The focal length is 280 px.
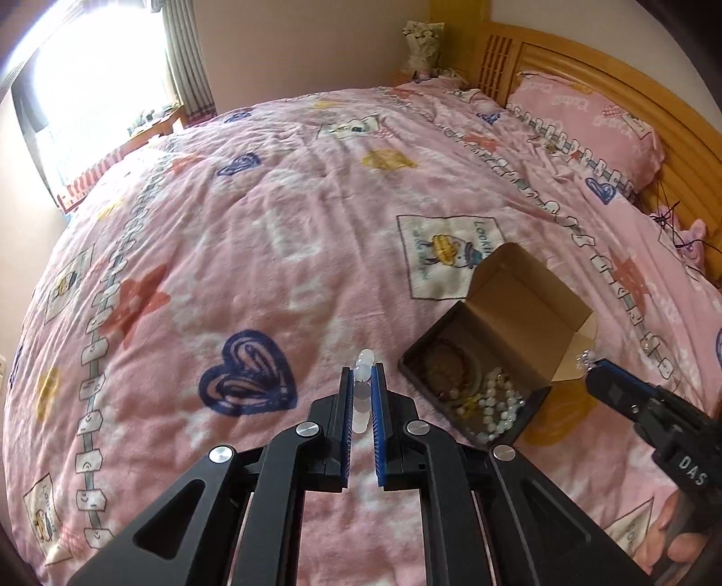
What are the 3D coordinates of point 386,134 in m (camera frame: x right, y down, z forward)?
(0.076, -0.492, 0.663)

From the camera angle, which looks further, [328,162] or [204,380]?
[328,162]

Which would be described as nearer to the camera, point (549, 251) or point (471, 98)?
point (549, 251)

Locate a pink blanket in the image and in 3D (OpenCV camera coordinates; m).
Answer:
[270, 235], at (-0.145, -0.124, 0.430)

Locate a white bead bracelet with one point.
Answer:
(363,361)

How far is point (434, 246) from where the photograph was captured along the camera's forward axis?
16.00 inches

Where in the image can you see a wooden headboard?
[631,76]

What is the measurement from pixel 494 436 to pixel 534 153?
2.824 feet

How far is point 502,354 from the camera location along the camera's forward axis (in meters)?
0.293

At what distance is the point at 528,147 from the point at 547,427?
0.865m

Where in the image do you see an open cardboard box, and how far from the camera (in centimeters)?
[532, 310], 30.0 centimeters

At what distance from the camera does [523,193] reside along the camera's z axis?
1.695 ft

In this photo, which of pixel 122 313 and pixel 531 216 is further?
pixel 531 216

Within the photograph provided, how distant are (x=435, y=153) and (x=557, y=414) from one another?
61.6 centimetres

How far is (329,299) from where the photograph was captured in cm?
35.3

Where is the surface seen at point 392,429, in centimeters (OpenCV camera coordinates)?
(1.0, 3.7, 7.9)

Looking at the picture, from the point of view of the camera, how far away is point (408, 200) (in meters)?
0.474

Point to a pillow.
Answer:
(586, 112)

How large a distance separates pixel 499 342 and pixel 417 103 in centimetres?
105.8

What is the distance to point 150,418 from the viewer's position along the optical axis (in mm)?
260

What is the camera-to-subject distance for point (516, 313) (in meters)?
0.297

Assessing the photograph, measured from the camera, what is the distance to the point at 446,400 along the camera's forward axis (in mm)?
276

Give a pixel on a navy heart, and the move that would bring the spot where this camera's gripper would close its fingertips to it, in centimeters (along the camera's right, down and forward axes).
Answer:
(249,379), offset (-12.8, 4.7, 16.9)
